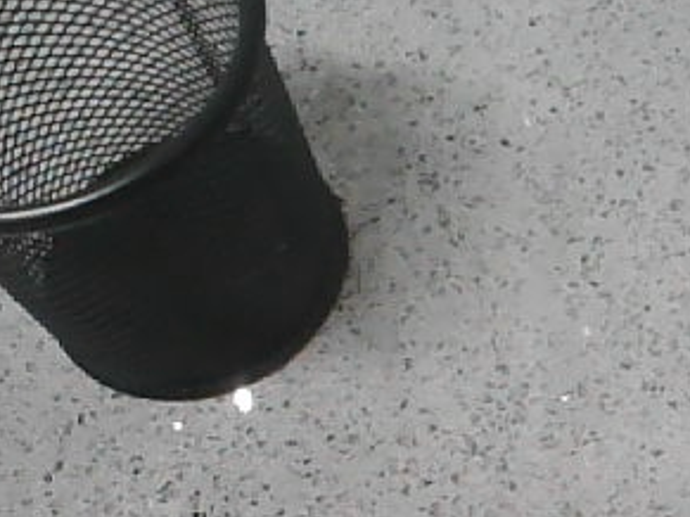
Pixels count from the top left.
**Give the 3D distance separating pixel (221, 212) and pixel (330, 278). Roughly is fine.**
Roughly 6 cm

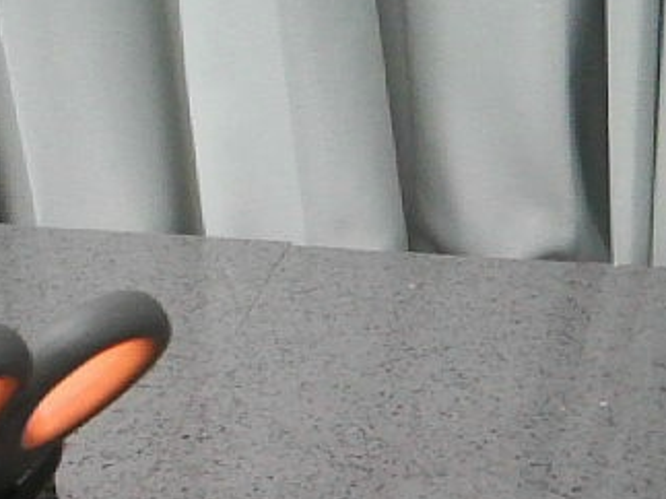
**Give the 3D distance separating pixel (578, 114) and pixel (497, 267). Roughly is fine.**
Roughly 10 cm

